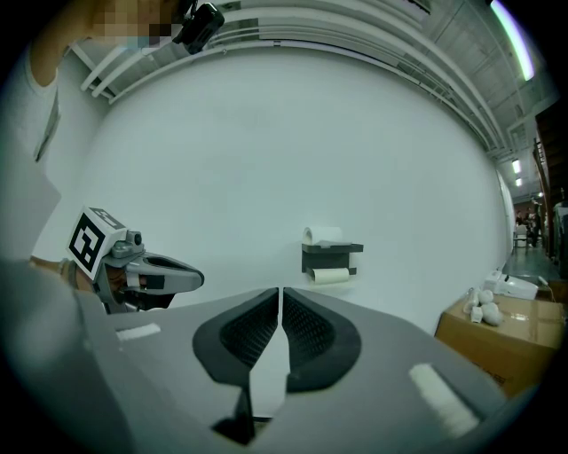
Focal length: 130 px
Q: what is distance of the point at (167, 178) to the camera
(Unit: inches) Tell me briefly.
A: In camera coordinates, the point at (167, 178) has a depth of 16.6 inches.
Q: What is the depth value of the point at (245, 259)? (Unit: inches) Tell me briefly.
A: The estimated depth of the point at (245, 259) from the camera is 15.9 inches.
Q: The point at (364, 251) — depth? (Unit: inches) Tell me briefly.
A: The point at (364, 251) lies at roughly 16.3 inches from the camera.
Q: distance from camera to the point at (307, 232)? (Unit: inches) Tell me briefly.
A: The z-distance from the camera to the point at (307, 232) is 14.9 inches.
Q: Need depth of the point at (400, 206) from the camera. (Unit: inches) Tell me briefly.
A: The camera sees the point at (400, 206) at a depth of 17.0 inches.
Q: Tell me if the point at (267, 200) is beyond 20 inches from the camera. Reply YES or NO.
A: NO
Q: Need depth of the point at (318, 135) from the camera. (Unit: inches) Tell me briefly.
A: The estimated depth of the point at (318, 135) from the camera is 17.8 inches.
